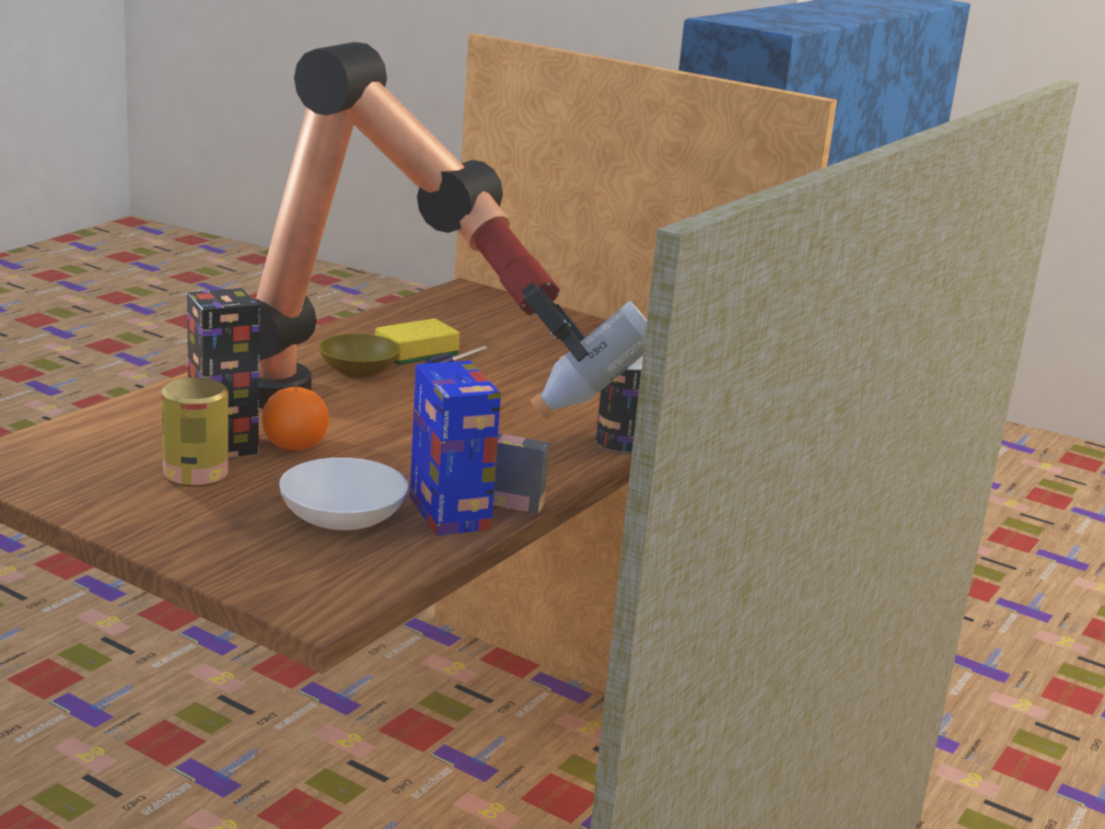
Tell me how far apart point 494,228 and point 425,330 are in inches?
15.02

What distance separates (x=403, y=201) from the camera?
4626 mm

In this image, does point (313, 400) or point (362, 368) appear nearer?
point (313, 400)

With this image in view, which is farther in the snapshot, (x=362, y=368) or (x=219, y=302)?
(x=362, y=368)

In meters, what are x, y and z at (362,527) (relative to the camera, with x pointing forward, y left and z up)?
(1.627, 0.208, -0.124)

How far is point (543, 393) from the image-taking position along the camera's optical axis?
1755mm

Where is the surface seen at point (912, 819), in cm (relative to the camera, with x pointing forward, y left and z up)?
(230.3, -55.8, -62.8)

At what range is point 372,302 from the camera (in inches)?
176.48

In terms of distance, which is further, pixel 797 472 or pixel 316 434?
pixel 316 434

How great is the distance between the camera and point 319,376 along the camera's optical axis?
6.776ft

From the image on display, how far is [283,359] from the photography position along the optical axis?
6.372 ft

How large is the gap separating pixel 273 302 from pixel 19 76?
10.019 feet

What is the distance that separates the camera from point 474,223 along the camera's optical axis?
5.984 feet

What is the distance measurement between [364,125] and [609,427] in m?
0.483

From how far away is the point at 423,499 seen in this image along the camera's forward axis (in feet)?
5.529

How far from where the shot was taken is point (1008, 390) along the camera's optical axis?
81.00 inches

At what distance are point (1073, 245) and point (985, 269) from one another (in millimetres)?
2169
